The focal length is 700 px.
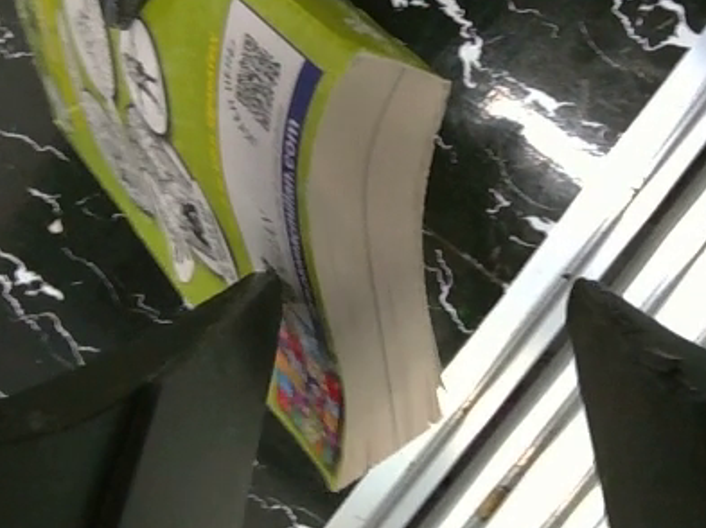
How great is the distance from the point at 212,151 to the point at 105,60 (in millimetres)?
58

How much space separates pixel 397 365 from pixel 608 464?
0.164ft

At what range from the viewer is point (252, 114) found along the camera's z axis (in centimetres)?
12.0

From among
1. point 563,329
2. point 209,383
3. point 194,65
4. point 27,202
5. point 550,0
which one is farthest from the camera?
point 27,202

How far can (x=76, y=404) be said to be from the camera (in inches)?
3.38

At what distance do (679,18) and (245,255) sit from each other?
24.1cm

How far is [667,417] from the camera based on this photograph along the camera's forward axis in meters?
0.089

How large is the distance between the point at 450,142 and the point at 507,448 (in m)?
0.149

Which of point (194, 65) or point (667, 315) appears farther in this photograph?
point (667, 315)

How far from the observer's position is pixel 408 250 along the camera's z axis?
0.430ft

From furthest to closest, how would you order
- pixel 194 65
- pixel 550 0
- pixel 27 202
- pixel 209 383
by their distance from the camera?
pixel 27 202 > pixel 550 0 > pixel 194 65 > pixel 209 383

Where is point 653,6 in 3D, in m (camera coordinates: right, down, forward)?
(0.133, -0.114, 0.290)

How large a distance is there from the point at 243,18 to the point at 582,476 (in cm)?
29.2

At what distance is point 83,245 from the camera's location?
363mm

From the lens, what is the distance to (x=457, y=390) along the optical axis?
0.339 meters

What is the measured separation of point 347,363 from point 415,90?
0.062m

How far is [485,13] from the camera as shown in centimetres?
30.5

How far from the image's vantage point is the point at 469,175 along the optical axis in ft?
1.047

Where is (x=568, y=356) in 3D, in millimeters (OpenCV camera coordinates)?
(102, 44, 326)

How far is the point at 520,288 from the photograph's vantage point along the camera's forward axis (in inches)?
12.76

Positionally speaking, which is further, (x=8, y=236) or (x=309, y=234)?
(x=8, y=236)

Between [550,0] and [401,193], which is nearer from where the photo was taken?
[401,193]

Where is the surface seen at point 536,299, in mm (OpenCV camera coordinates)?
(86, 17, 324)
